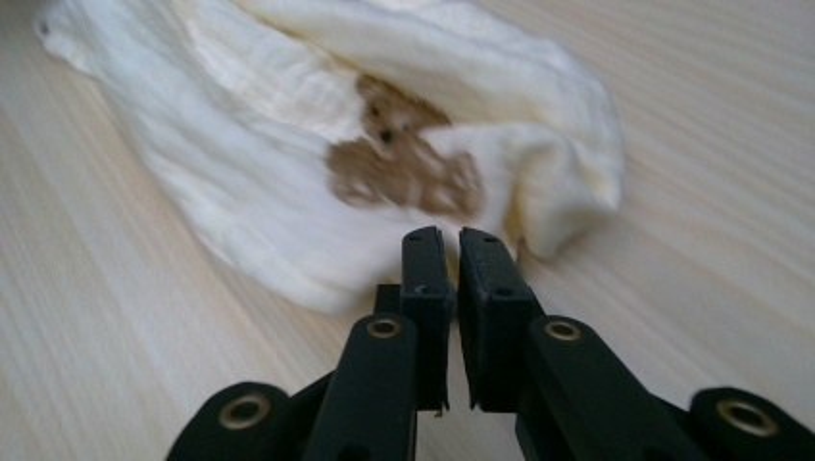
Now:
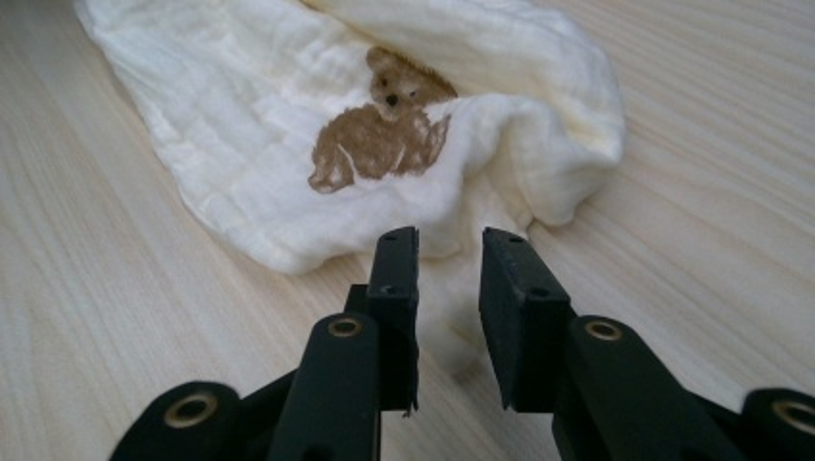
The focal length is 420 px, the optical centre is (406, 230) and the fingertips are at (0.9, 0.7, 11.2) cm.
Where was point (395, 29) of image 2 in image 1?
[383, 63]
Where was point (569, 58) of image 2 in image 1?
[569, 96]
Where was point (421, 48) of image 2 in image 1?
[413, 81]
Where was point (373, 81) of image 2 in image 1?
[364, 110]
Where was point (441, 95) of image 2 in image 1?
[433, 124]
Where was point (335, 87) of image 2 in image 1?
[323, 114]
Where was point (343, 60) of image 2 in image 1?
[330, 86]
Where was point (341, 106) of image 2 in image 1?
[332, 136]
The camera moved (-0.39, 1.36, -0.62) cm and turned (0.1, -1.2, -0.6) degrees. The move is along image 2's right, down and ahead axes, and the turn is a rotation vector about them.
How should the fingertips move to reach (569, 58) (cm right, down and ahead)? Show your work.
In image 1: (569, 96)
Lens distortion: small
With the camera's turn undone = (569, 96) rotated by (-0.1, 1.2, 0.6) degrees = (581, 97)
Parallax in y = 97 - 58 = 39 px
Pixels from centre = 97 - 230 = -133 px
Depth = (focal length * move down - pixels from centre * move ahead) / parallax = (420 * 1.36 - (-133) * (-0.62)) / 39 = (571.2 - 82.46) / 39 = 488.74 / 39 = 12.5 cm
Right of the camera = (x - centre x) * depth / focal length = (569 - 406) * 12.5 / 420 = 4.9 cm
Down from the camera = (y - centre y) * depth / focal length = (58 - 230) * 12.5 / 420 = -5.1 cm
From the fingertips = (right, down, depth) - fingertips = (4.9, -5.1, 12.5) - (0.9, 0.7, 11.2) = (4.0, -5.8, 1.3) cm
Between the fingers? no
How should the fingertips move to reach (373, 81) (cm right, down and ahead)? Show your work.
In image 1: (364, 110)
Lens distortion: small
With the camera's turn undone = (364, 110) rotated by (-0.1, 1.2, 0.6) degrees = (374, 111)
Parallax in y = 111 - 81 = 30 px
Pixels from centre = 111 - 230 = -119 px
Depth = (focal length * move down - pixels from centre * move ahead) / parallax = (420 * 1.36 - (-119) * (-0.62)) / 30 = (571.2 - 73.78) / 30 = 497.42 / 30 = 16.6 cm
Right of the camera = (x - centre x) * depth / focal length = (373 - 406) * 16.6 / 420 = -1.3 cm
Down from the camera = (y - centre y) * depth / focal length = (81 - 230) * 16.6 / 420 = -5.9 cm
From the fingertips = (right, down, depth) - fingertips = (-1.3, -5.9, 16.6) - (0.9, 0.7, 11.2) = (-2.2, -6.6, 5.4) cm
Between the fingers? no
